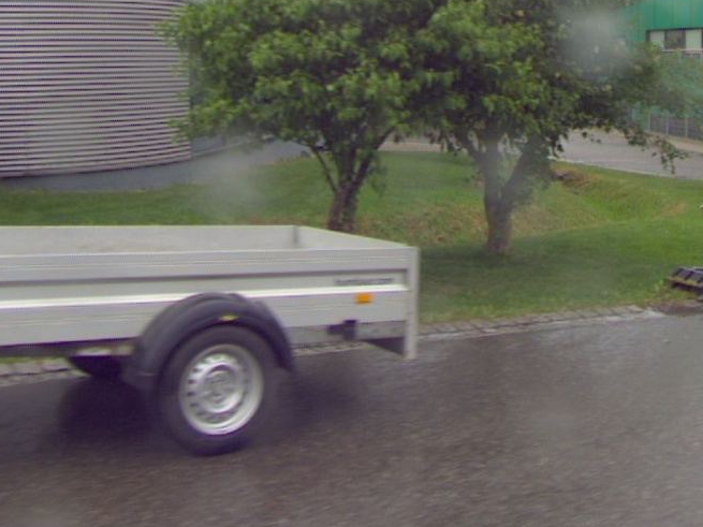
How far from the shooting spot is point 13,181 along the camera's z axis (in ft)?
48.1

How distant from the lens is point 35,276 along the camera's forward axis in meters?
4.62

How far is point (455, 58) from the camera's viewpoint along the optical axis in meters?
8.94

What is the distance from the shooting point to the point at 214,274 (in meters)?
5.06

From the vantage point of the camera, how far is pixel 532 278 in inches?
373

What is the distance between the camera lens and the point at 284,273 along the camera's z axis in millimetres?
5247

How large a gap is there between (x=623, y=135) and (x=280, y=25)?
3920 mm

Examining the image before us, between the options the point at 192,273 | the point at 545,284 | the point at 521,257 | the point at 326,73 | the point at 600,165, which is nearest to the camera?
the point at 192,273

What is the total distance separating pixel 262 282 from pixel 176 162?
11.8m

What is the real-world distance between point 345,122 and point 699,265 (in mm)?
3430

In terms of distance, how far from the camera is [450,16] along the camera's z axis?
8.20 metres

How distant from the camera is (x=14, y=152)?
14.6 metres

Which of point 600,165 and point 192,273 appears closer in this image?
point 192,273

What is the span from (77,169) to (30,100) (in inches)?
45.3

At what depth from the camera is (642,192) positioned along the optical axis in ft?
80.7

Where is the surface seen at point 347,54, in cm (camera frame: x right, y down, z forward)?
(-4, -173, 896)

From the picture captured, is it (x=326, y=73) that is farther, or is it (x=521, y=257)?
(x=521, y=257)

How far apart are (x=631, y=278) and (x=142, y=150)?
8.51m

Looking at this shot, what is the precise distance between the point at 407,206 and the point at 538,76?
244 inches

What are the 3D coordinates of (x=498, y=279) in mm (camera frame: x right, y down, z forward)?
(1291, 122, 9394)

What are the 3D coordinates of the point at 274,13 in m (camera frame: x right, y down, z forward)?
(-0.66, -2.05, 8.85)

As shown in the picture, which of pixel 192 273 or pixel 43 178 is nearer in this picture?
pixel 192 273

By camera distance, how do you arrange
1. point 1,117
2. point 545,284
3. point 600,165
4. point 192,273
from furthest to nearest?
1. point 600,165
2. point 1,117
3. point 545,284
4. point 192,273
